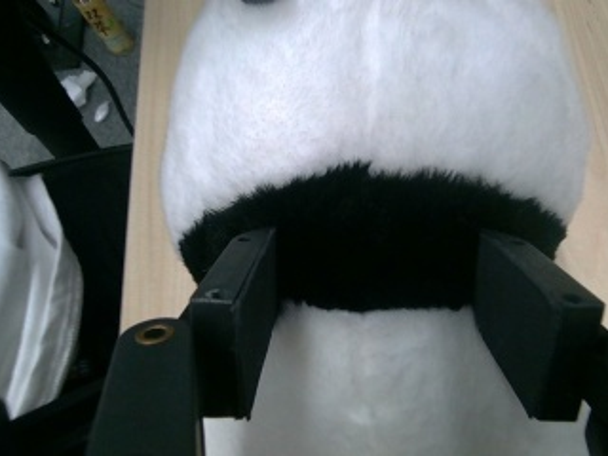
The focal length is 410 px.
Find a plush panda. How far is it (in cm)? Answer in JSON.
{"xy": [377, 133], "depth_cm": 8.2}
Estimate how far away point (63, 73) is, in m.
1.098
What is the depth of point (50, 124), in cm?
44.7
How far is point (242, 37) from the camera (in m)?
0.091
